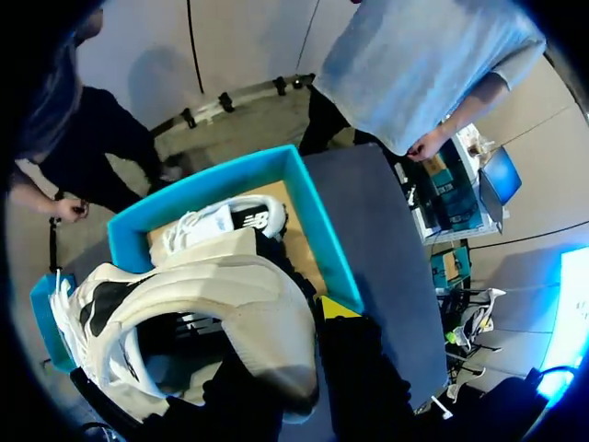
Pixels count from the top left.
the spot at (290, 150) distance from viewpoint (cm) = 30.4
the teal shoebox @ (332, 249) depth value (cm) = 30.1
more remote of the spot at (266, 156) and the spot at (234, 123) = spot at (234, 123)
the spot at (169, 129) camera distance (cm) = 114.0
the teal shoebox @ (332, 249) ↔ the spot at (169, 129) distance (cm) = 166.0
